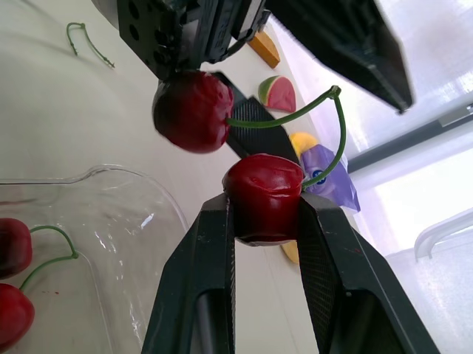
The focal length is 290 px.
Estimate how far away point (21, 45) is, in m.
0.23
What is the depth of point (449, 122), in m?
0.71
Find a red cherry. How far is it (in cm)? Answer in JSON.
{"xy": [193, 106], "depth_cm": 10.0}
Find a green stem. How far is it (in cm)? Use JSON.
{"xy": [75, 256], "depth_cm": 18.9}
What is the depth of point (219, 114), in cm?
10.3
